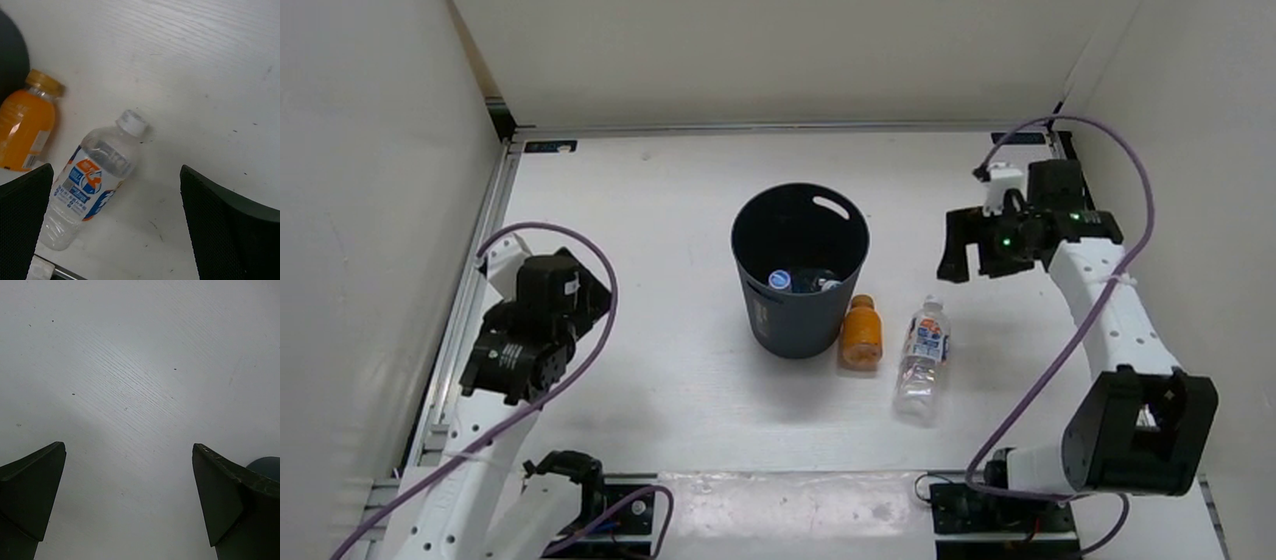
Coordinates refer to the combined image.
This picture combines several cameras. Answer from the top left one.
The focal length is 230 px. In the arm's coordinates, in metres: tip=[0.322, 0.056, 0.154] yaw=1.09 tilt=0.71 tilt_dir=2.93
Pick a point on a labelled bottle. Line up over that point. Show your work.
Labelled bottle: at (87, 187)
Where the gripper would land: (146, 134)
Error right in the image ≈ -0.055 m
Error up in the image ≈ -0.050 m
Image right, in the arm's axes = (cos(yaw), sin(yaw)) = (cos(1.09), sin(1.09)) = (0.462, 0.887)
Image up, in the arm's axes = (-sin(yaw), cos(yaw)) = (-0.887, 0.462)
Move = error right * image right + error up * image up = -0.055 * (0.462, 0.887) + (-0.050) * (-0.887, 0.462) = (0.019, -0.072) m
Goal = tip + move = (0.322, 0.056) + (0.019, -0.072) = (0.341, -0.016) m
Distance to move = sqrt(0.019^2 + (-0.072)^2) = 0.074 m
Lined up before the move (within 0.02 m)? 0.074 >= 0.02, so no
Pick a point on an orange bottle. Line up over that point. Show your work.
Orange bottle: at (21, 131)
Where the gripper would land: (146, 134)
Error right in the image ≈ -0.132 m
Error up in the image ≈ 0.008 m
Image right, in the arm's axes = (cos(yaw), sin(yaw)) = (cos(1.09), sin(1.09)) = (0.462, 0.887)
Image up, in the arm's axes = (-sin(yaw), cos(yaw)) = (-0.887, 0.462)
Move = error right * image right + error up * image up = -0.132 * (0.462, 0.887) + 0.008 * (-0.887, 0.462) = (-0.068, -0.113) m
Goal = tip + move = (0.322, 0.056) + (-0.068, -0.113) = (0.254, -0.057) m
Distance to move = sqrt((-0.068)^2 + (-0.113)^2) = 0.132 m
Lined up before the move (within 0.02 m)? 0.132 >= 0.02, so no
